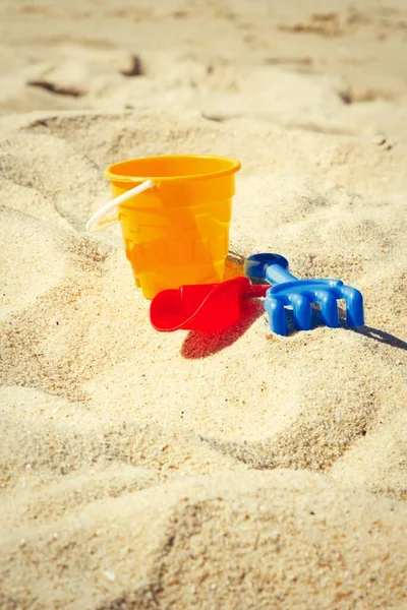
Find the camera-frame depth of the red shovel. It's 110.1 cm away.
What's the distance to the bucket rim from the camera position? Maybe 111.0 cm.
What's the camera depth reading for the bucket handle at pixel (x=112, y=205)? About 110.3 cm from the camera.
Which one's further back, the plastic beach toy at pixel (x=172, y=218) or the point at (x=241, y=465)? the plastic beach toy at pixel (x=172, y=218)
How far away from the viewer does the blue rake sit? It's roughly 109.5 cm from the lens.
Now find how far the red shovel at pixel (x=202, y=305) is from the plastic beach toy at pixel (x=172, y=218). Approximately 11.7 cm.
